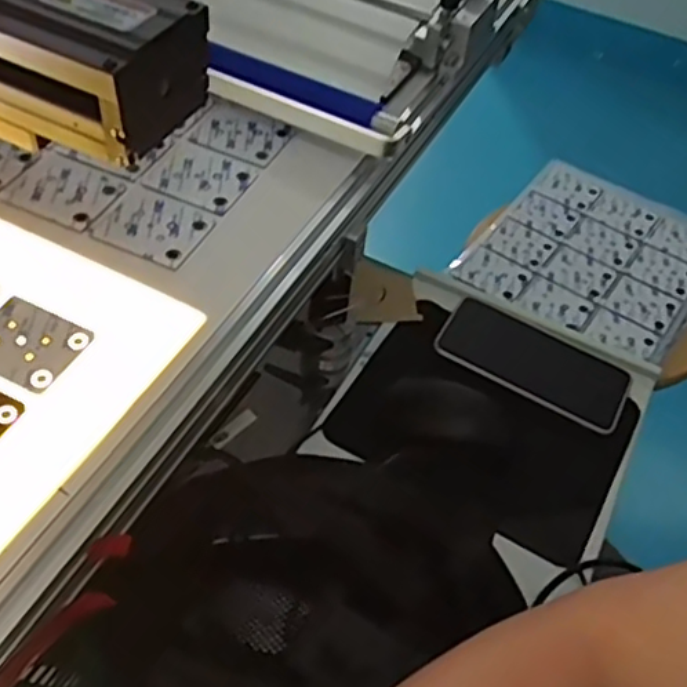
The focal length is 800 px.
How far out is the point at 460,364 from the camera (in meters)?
0.67

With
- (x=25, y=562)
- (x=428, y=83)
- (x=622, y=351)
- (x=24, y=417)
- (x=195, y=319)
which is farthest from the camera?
(x=622, y=351)

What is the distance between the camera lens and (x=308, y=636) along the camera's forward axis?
1.502 ft

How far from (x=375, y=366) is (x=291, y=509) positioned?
0.727 ft

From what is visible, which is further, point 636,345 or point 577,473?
point 636,345

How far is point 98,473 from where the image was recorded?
1.376ft

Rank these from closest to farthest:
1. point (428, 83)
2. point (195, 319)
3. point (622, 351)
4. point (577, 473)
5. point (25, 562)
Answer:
point (25, 562), point (195, 319), point (577, 473), point (428, 83), point (622, 351)

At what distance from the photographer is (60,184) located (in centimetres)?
55.8

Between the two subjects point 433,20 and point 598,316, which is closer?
point 433,20

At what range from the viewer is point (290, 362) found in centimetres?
71.8

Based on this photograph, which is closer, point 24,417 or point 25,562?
point 25,562

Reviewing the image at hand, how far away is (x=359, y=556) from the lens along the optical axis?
0.48 meters

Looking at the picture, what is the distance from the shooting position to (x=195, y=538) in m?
0.50

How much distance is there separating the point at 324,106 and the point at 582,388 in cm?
30.7

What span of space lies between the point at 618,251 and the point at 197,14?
57.5 cm

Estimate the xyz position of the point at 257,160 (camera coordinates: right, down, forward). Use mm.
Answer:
(-63, -134, 590)

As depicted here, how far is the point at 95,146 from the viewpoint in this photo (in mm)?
451

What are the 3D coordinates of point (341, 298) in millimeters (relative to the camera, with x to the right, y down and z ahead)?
(-2, -35, 638)

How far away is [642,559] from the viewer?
7.512ft

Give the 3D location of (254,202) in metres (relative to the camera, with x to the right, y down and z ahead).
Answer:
(-0.062, -0.099, 0.562)

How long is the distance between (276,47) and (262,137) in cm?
13.1

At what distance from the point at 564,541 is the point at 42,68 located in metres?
0.46

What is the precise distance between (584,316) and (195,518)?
48.2 centimetres
